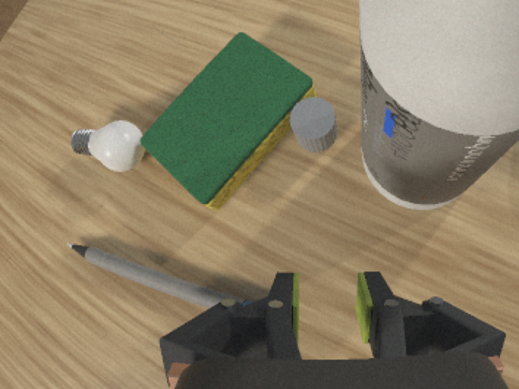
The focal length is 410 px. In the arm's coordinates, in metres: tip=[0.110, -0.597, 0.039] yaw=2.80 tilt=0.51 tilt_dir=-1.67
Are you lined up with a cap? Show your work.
Cap: at (314, 124)
Spot straight below the gripper: (336, 288)
Offset right in the picture ≈ -0.009 m
Offset up in the picture ≈ 0.085 m
Picture right, in the arm's axes = (cos(yaw), sin(yaw)) = (cos(2.80), sin(2.80)) = (-0.942, 0.335)
Picture up, in the arm's axes = (-sin(yaw), cos(yaw)) = (-0.335, -0.942)
Move = offset right × picture right + offset up × picture up = -0.009 × (-0.942, 0.335) + 0.085 × (-0.335, -0.942) = (-0.020, -0.083) m
Target = tip + move = (0.110, -0.597) + (-0.020, -0.083) = (0.090, -0.680) m
Length of the move = √((-0.020)² + (-0.083)²) = 0.085 m
Lined up (within 0.02 m)? 0.085 ≥ 0.02, so no
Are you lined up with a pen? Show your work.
Pen: at (154, 278)
Spot straight below the gripper: (336, 288)
Offset right in the picture ≈ -0.101 m
Offset up in the picture ≈ 0.002 m
Picture right, in the arm's axes = (cos(yaw), sin(yaw)) = (cos(2.80), sin(2.80)) = (-0.942, 0.335)
Picture up, in the arm's axes = (-sin(yaw), cos(yaw)) = (-0.335, -0.942)
Move = offset right × picture right + offset up × picture up = -0.101 × (-0.942, 0.335) + 0.002 × (-0.335, -0.942) = (0.094, -0.036) m
Target = tip + move = (0.110, -0.597) + (0.094, -0.036) = (0.204, -0.633) m
Length of the move = √(0.094² + (-0.036)²) = 0.101 m
Lined up (within 0.02 m)? 0.101 ≥ 0.02, so no
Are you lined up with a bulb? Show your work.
Bulb: at (110, 144)
Spot straight below the gripper: (336, 288)
Offset right in the picture ≈ -0.127 m
Offset up in the picture ≈ 0.077 m
Picture right, in the arm's axes = (cos(yaw), sin(yaw)) = (cos(2.80), sin(2.80)) = (-0.942, 0.335)
Picture up, in the arm's axes = (-sin(yaw), cos(yaw)) = (-0.335, -0.942)
Move = offset right × picture right + offset up × picture up = -0.127 × (-0.942, 0.335) + 0.077 × (-0.335, -0.942) = (0.094, -0.115) m
Target = tip + move = (0.110, -0.597) + (0.094, -0.115) = (0.204, -0.712) m
Length of the move = √(0.094² + (-0.115)²) = 0.149 m
Lined up (within 0.02 m)? 0.149 ≥ 0.02, so no
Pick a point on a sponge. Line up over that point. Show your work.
Sponge: at (227, 119)
Spot straight below the gripper: (336, 288)
Offset right in the picture ≈ -0.056 m
Offset up in the picture ≈ 0.089 m
Picture right, in the arm's axes = (cos(yaw), sin(yaw)) = (cos(2.80), sin(2.80)) = (-0.942, 0.335)
Picture up, in the arm's axes = (-sin(yaw), cos(yaw)) = (-0.335, -0.942)
Move = offset right × picture right + offset up × picture up = -0.056 × (-0.942, 0.335) + 0.089 × (-0.335, -0.942) = (0.023, -0.103) m
Target = tip + move = (0.110, -0.597) + (0.023, -0.103) = (0.133, -0.700) m
Length of the move = √(0.023² + (-0.103)²) = 0.106 m
Lined up before moving (within 0.02 m)? 0.106 ≥ 0.02, so no
